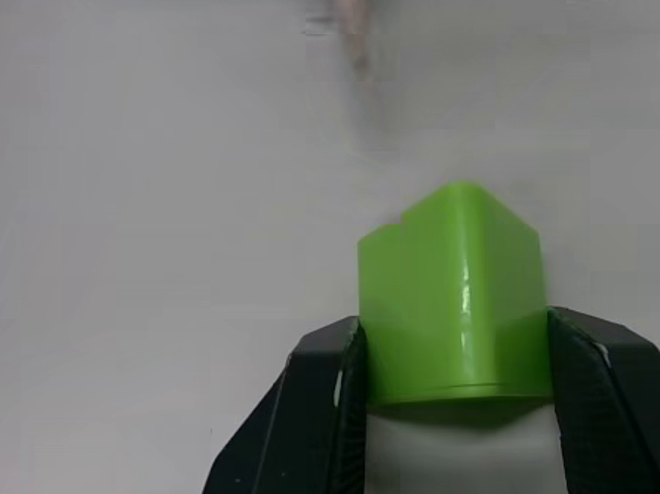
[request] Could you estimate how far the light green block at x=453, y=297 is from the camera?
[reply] approx. 82 mm
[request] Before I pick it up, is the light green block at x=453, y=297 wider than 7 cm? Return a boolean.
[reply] false
